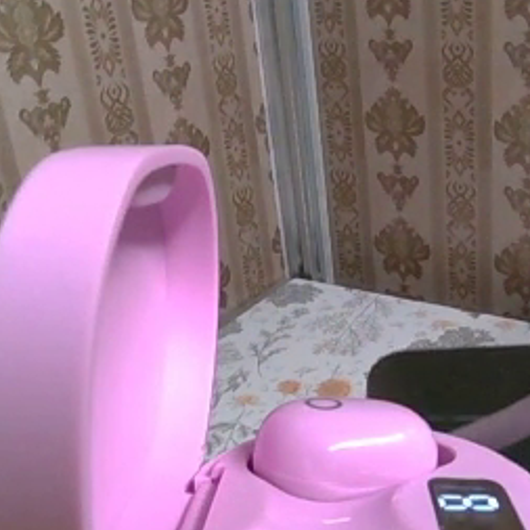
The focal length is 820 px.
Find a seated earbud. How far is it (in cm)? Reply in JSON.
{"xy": [321, 449], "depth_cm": 8.7}
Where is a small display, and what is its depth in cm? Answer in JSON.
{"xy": [474, 512], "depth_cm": 8.1}
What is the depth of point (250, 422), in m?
0.646
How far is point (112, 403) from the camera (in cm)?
8.3
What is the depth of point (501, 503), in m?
0.083
